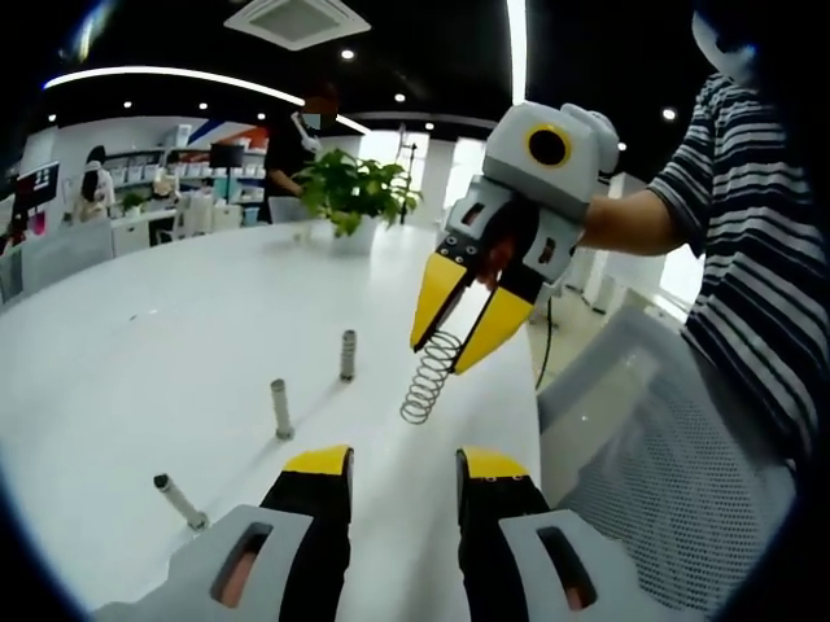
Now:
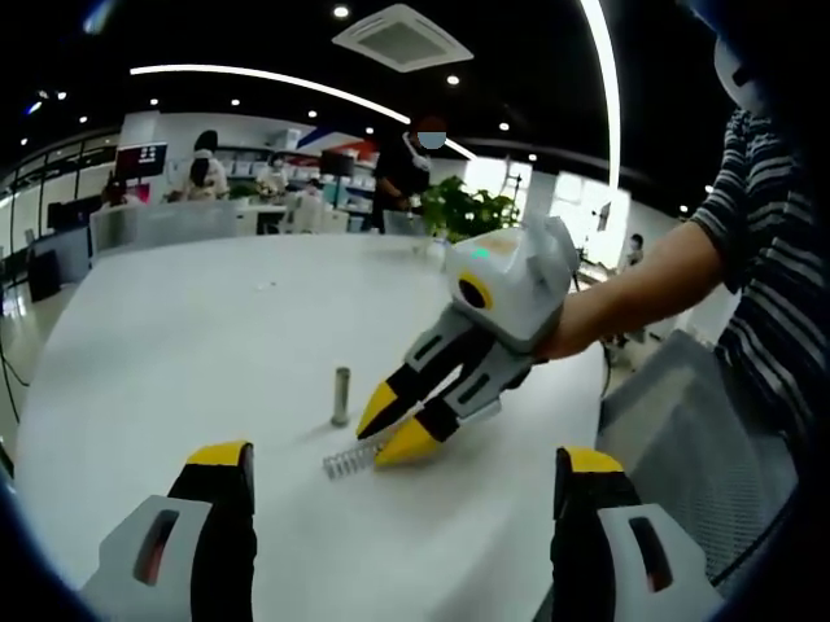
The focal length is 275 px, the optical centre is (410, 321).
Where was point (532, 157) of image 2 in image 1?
[429, 126]
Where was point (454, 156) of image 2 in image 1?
[347, 132]
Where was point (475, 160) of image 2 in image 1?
[369, 134]
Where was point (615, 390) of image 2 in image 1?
[553, 383]
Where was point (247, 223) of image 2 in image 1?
[138, 235]
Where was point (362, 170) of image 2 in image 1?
[254, 158]
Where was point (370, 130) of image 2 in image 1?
[261, 115]
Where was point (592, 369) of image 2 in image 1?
[517, 356]
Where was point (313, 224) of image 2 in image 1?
[204, 224]
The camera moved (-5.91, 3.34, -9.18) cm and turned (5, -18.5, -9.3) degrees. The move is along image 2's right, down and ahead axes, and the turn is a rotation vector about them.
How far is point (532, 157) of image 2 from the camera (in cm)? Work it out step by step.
In image 1: (429, 126)
Lens distortion: too large to triangulate
Depth ~ 411.0 cm
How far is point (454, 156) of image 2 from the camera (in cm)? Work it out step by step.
In image 1: (347, 132)
Lens distortion: too large to triangulate
Depth ~ 498.3 cm
